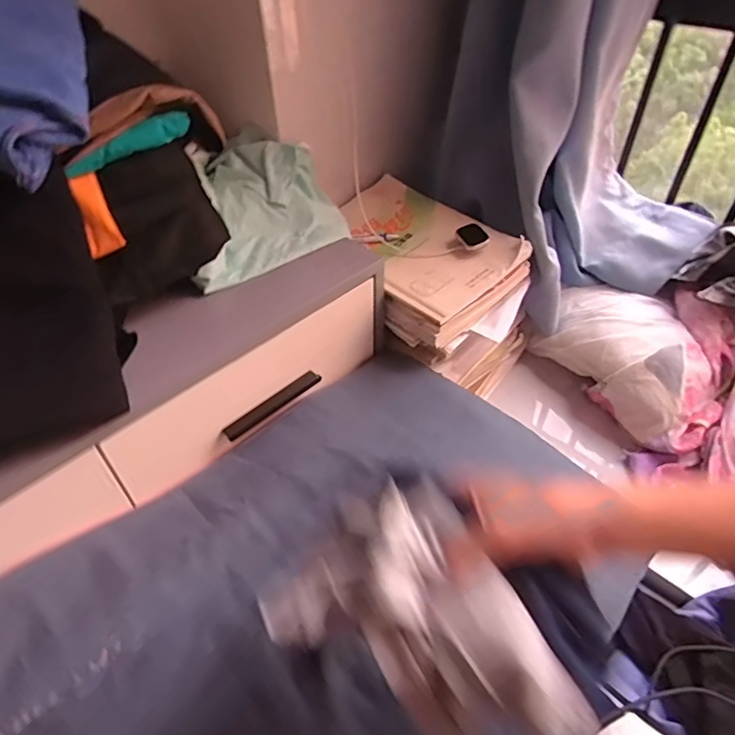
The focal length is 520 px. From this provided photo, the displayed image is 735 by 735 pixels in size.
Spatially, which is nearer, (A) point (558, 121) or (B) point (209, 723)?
(B) point (209, 723)

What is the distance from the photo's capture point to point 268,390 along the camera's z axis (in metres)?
0.710

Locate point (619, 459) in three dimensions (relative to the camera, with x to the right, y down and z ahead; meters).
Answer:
(0.366, 0.133, 0.763)

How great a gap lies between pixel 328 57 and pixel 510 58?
352 millimetres

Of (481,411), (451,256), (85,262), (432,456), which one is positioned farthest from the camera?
(451,256)

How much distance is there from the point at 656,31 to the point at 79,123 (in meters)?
0.840

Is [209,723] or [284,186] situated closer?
[209,723]

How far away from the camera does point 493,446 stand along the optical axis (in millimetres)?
609

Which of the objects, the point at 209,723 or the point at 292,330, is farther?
the point at 292,330

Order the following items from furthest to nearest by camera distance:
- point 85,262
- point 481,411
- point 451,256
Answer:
point 451,256 > point 481,411 > point 85,262

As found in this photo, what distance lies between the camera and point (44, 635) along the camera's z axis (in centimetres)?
45.0

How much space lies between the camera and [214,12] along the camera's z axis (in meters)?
0.740

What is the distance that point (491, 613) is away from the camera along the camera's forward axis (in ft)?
1.015

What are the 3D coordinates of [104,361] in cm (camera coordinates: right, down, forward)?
(-25.0, -0.6, 49.9)

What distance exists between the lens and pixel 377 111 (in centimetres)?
93.6

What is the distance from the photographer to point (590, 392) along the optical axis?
82.0 cm

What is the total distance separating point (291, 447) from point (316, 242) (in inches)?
10.67

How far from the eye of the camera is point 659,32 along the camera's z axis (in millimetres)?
811

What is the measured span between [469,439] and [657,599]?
30.2 cm

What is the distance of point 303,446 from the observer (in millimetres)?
614

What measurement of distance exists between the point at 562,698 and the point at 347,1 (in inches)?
38.02

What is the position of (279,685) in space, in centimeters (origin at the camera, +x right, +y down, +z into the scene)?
(-7.1, 25.9, 42.7)

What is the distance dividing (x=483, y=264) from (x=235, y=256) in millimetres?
346
